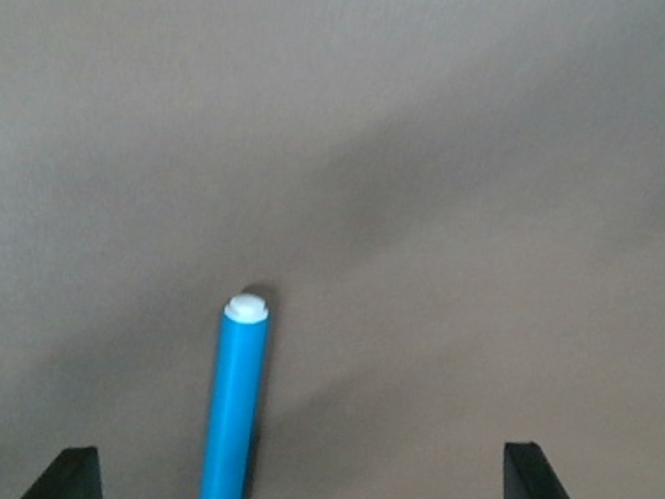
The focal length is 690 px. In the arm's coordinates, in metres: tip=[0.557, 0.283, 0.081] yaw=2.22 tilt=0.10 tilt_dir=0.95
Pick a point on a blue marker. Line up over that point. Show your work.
Blue marker: pixel (244, 317)
Where the gripper would land: (309, 321)
Offset right in the picture ≈ -0.022 m
Offset up in the picture ≈ 0.008 m
Picture right, in the arm's axes = (cos(yaw), sin(yaw)) = (cos(2.22), sin(2.22)) = (-0.605, 0.797)
Picture up, in the arm's axes = (-sin(yaw), cos(yaw)) = (-0.797, -0.605)
Move = offset right * picture right + offset up * picture up = -0.022 * (-0.605, 0.797) + 0.008 * (-0.797, -0.605) = (0.007, -0.022) m
Goal = tip + move = (0.557, 0.283) + (0.007, -0.022) = (0.564, 0.261) m
Distance to move = sqrt(0.007^2 + (-0.022)^2) = 0.023 m
Lined up to begin with (within 0.02 m)? 0.023 >= 0.02, so no
